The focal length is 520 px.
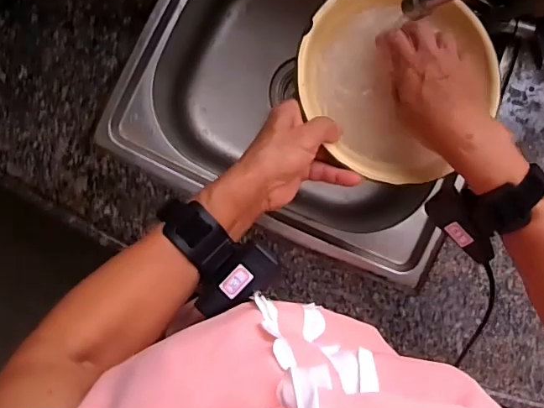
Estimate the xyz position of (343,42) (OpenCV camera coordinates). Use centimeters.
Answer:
(6.5, -14.6, 44.9)

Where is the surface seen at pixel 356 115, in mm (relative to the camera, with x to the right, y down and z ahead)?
(77, -79, 459)

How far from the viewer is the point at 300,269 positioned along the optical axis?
22.42 inches

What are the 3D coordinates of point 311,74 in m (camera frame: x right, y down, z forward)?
(0.035, -0.114, 0.446)

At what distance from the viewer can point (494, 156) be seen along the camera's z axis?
1.164ft

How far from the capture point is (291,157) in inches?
15.87

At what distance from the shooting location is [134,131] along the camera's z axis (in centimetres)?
56.7

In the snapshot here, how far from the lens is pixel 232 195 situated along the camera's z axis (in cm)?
39.7

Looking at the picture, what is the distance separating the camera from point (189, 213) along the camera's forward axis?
38.3 centimetres

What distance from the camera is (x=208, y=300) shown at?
15.10 inches

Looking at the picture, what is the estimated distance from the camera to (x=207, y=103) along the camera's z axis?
70.3cm

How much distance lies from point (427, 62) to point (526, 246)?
16.6cm

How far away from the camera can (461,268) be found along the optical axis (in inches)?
22.52
